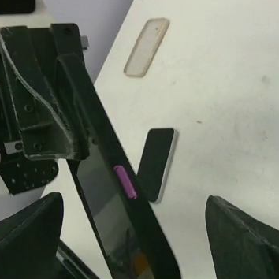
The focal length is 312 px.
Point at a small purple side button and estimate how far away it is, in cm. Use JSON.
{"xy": [125, 182], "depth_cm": 13.5}
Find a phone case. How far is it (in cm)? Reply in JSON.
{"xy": [123, 226], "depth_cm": 13.8}
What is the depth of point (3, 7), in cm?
23.9
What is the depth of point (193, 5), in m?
0.670
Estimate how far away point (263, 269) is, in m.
0.080
